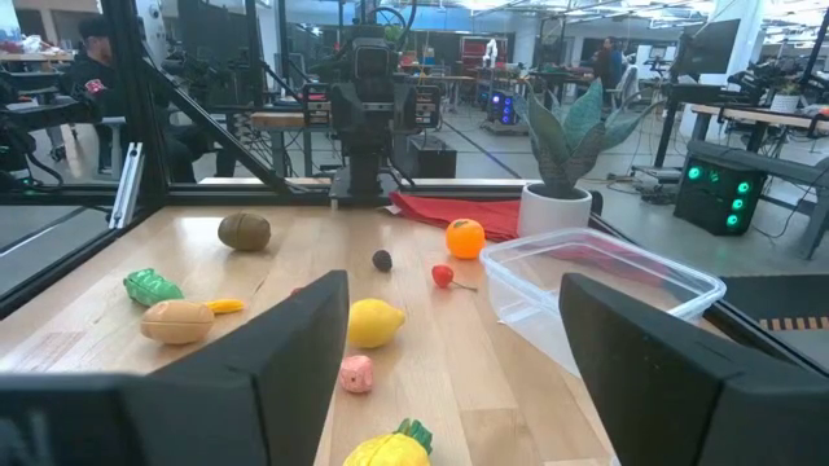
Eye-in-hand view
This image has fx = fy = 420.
Given the location of the container at (x=527, y=263), the move that brings the yellow toy pineapple at (x=402, y=448) there in camera terms is 5.1 inches right, 3.5 inches up and 8.6 inches forward.
In terms of distance from the viewer, the orange pumpkin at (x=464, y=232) is, compared with the yellow toy pineapple, farther.
Vertical direction of the yellow toy pineapple from the orange pumpkin in the frame: down
The gripper lines up with the orange pumpkin by moving to the right.
